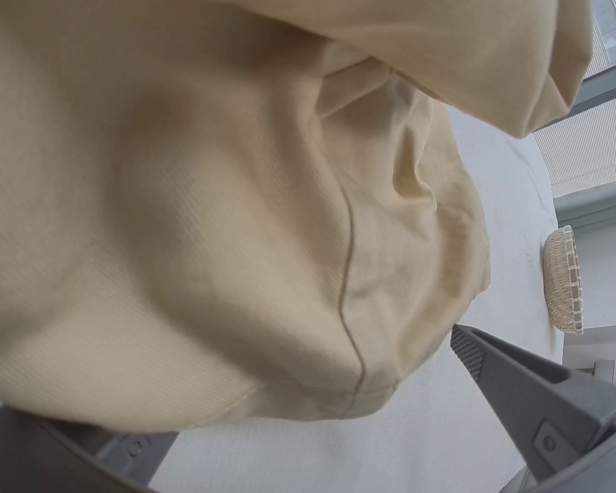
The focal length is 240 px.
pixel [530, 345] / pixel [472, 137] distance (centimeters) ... 36.0
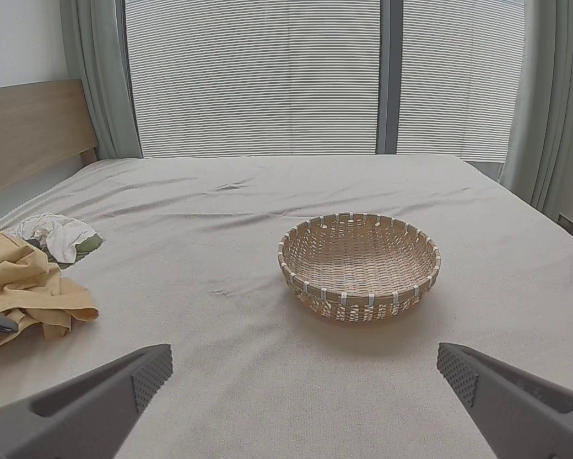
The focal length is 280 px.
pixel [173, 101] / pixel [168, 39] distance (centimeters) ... 33.7
